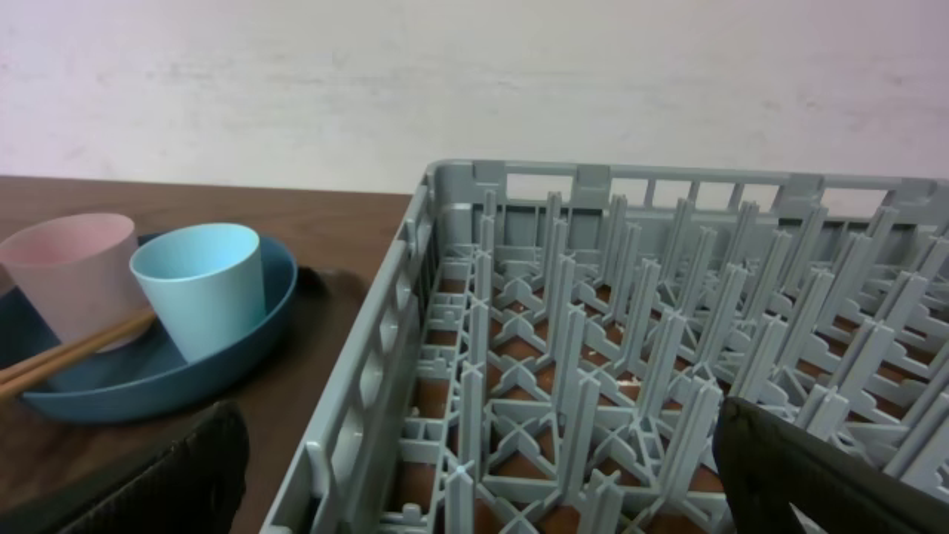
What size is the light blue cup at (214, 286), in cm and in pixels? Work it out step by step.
Real size ≈ 8.7 cm
Endpoints: (181, 228), (242, 335)
Size in the image = sqrt((242 - 181)^2 + (335 - 228)^2) = 123 px
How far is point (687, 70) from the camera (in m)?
0.512
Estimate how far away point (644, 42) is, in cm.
50.4
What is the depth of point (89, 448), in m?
0.284
